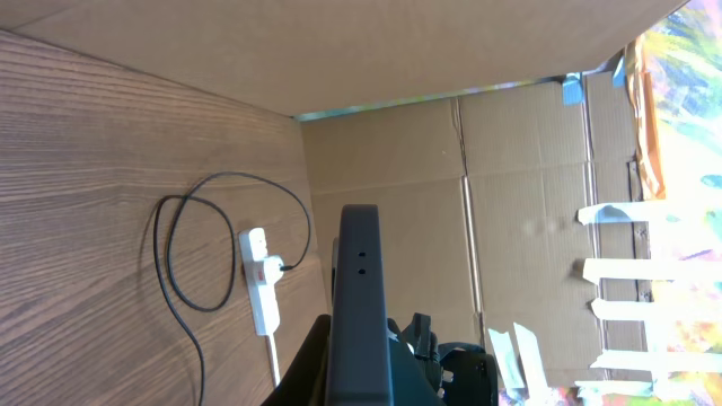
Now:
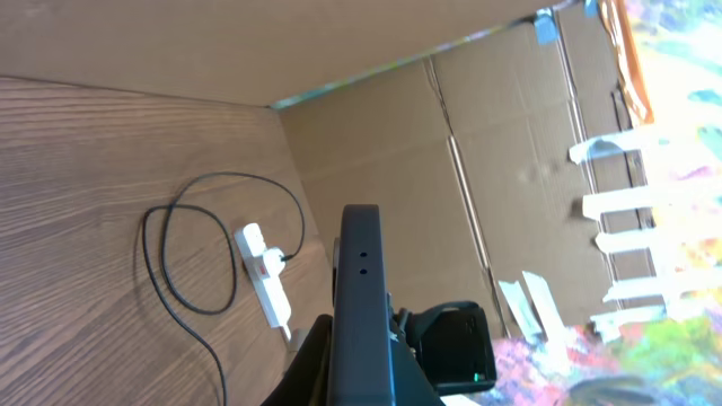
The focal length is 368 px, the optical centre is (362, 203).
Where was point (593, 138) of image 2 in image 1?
[604, 203]
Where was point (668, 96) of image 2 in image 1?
[682, 175]
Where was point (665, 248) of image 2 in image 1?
[659, 324]
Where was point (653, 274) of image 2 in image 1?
[645, 349]
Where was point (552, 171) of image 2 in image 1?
[558, 229]
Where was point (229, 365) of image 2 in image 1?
[211, 366]
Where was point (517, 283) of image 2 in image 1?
[506, 334]
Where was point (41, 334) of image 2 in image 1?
[41, 301]
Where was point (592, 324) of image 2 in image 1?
[576, 389]
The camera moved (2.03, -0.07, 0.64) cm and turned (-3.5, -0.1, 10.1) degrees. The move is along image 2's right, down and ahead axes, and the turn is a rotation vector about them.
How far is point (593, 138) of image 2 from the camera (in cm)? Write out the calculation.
Match in image 1: (604, 203)
Lens distortion: small
With the camera's turn undone = (604, 203) rotated by (3.5, 0.1, -10.1) degrees = (600, 138)
Shift in x = 600 - 593 = 7 px, too small to triangulate
Estimated depth ~ 90.0 cm
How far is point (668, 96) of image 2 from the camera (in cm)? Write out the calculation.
Match in image 1: (682, 175)
Lens distortion: small
With the camera's turn undone = (682, 175) rotated by (3.5, 0.1, -10.1) degrees = (675, 96)
Shift in x = 675 - 668 = 7 px, too small to triangulate
Estimated depth ~ 85.5 cm
